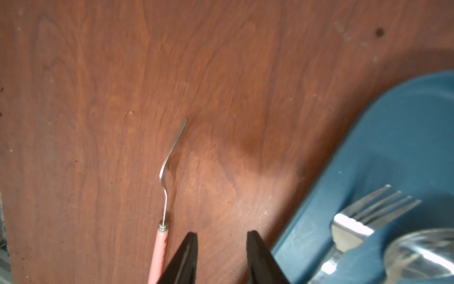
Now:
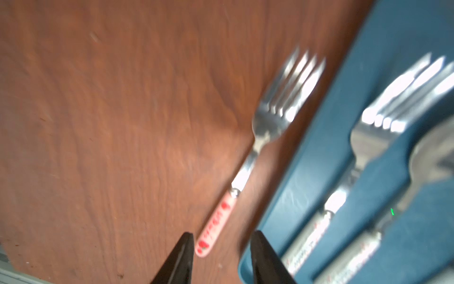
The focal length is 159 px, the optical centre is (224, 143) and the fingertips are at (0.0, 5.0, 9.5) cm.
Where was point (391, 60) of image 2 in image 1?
[364, 173]
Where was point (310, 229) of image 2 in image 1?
out of view
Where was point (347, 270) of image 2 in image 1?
out of view
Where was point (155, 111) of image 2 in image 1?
[167, 175]
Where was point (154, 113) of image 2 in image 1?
[166, 176]
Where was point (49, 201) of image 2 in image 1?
[63, 225]
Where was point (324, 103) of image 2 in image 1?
[311, 193]
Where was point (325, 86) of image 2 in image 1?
[311, 179]
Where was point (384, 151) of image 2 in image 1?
[361, 244]
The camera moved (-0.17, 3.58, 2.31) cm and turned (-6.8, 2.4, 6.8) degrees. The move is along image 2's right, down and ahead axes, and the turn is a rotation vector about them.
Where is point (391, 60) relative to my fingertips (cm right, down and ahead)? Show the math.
Match in image 1: (364, 173)
Lens distortion: small, but non-square pixels can throw off triangulation
Estimated depth ≈ 8.3 cm
Right of the camera ≈ 8.7 cm
Down from the camera ≈ -4.1 cm
From the fingertips = (right, down, depth) − fingertips = (8.7, -4.1, 8.3) − (0.0, 5.0, 9.5) = (8.7, -9.1, -1.2) cm
Between the fingers? no
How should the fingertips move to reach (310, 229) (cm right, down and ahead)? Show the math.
Match in image 1: out of view, so can't triangulate
Estimated depth ≈ 12.2 cm
Right of the camera ≈ 6.6 cm
Down from the camera ≈ 6.2 cm
From the fingertips = (right, down, depth) − fingertips = (6.6, 6.2, 12.2) − (0.0, 5.0, 9.5) = (6.6, 1.2, 2.7) cm
Between the fingers? no
